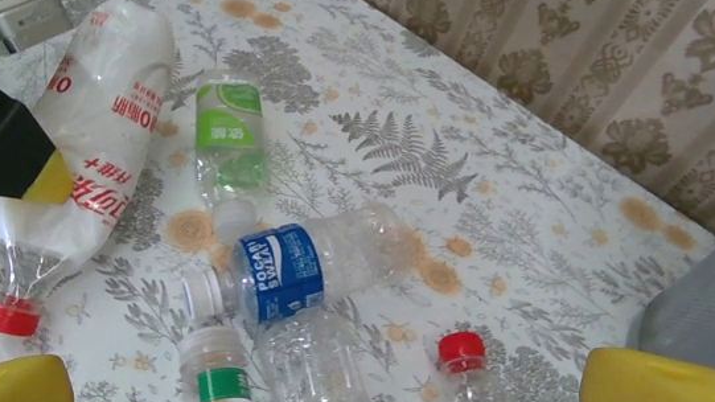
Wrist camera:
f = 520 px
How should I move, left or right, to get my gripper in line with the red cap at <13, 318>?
Left.
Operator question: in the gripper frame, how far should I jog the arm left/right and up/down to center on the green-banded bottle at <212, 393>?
6.3 centimeters to the left / 16.5 centimeters down.
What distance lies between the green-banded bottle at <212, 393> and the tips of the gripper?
23.1 centimeters.
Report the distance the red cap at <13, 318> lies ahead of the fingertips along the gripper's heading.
18.3 centimeters.
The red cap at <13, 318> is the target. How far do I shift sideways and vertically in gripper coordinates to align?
19.0 centimeters to the left / 13.9 centimeters down.
